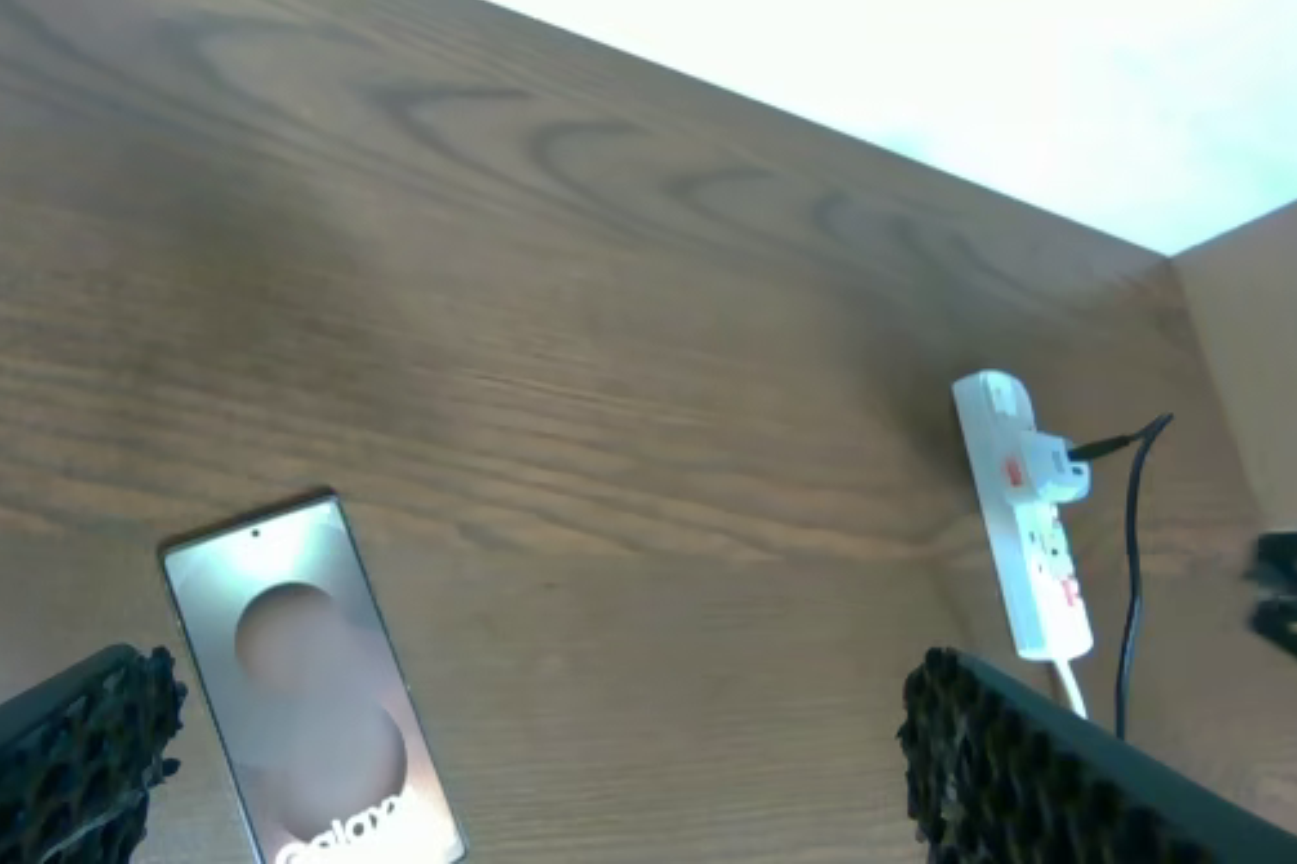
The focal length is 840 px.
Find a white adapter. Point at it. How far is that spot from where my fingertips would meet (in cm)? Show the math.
Where the fingertips would meet: at (534, 697), depth ≈ 9.5 cm
White adapter: at (1027, 475), depth ≈ 56.3 cm
Ahead = object depth - fingertip depth = 56.3 - 9.5 = 46.8 cm
Right of the fingertips ≈ 32.9 cm
Down from the fingertips ≈ 1.7 cm
Distance = √(ahead² + right² + down²) = √(46.8² + 32.9² + 1.7²) = 57.2 cm
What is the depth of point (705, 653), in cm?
45.0
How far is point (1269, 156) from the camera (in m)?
0.758
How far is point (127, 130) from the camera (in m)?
0.392
